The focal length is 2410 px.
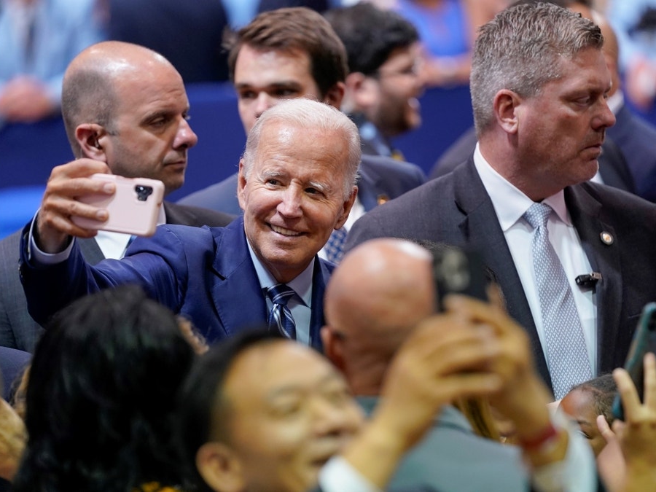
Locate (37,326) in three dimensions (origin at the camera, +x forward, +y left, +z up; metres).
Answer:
(7.40, 0.89, -0.25)

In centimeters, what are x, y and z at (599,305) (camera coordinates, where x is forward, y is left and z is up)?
(766, -86, -19)

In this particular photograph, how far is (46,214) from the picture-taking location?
18.1 feet

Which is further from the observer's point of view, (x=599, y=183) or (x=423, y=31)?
(x=423, y=31)

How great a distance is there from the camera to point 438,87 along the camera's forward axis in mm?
13902

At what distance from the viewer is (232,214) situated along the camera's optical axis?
29.4 feet

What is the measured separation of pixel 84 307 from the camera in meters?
4.69

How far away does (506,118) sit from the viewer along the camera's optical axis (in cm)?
791

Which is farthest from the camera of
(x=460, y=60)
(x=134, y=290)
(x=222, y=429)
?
(x=460, y=60)

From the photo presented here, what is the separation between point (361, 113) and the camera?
11.5 meters

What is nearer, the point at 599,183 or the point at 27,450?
the point at 27,450

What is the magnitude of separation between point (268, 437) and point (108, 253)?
427 centimetres

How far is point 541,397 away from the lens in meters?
3.90

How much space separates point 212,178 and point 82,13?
5.91 ft

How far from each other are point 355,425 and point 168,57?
29.0ft

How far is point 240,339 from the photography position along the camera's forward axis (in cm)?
412

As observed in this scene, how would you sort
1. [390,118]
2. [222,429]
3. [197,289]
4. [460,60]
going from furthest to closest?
[460,60] → [390,118] → [197,289] → [222,429]

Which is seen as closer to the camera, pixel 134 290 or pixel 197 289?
pixel 134 290

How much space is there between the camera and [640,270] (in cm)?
796

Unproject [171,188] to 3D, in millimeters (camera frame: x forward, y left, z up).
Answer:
(8489, 550, 202)

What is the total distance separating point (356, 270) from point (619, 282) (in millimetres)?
4030

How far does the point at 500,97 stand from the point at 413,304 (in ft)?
13.8

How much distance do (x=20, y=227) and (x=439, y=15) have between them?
321 cm
